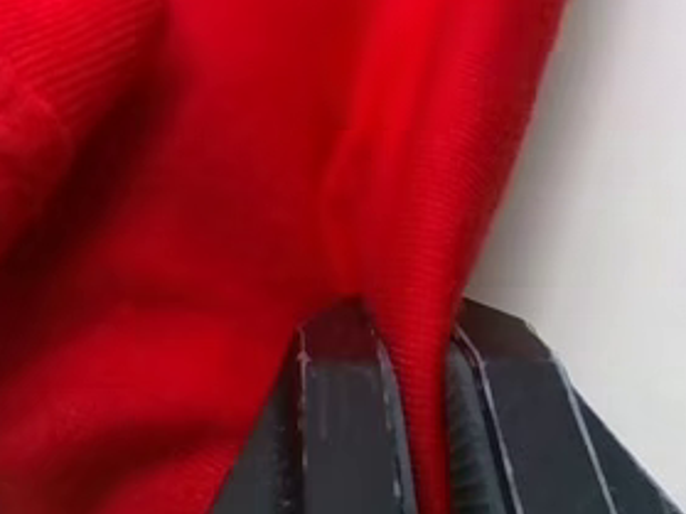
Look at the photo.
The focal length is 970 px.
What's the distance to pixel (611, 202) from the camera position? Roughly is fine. About 5 in from the camera.
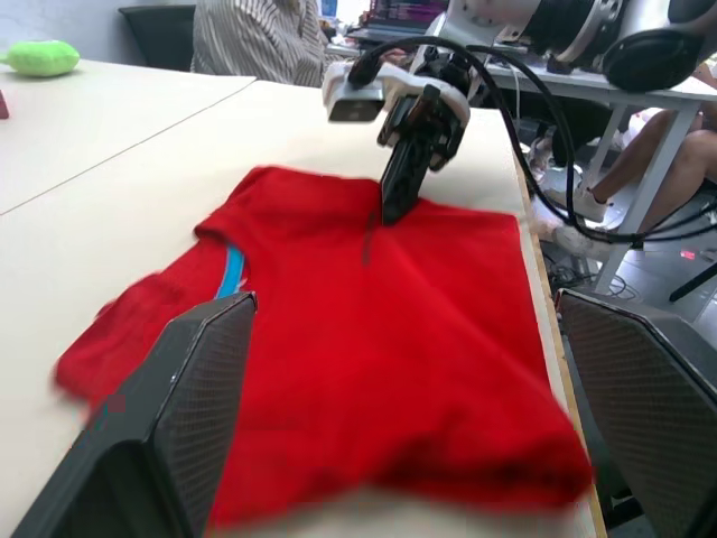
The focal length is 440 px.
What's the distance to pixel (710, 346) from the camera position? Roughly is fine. About 3 in from the camera.
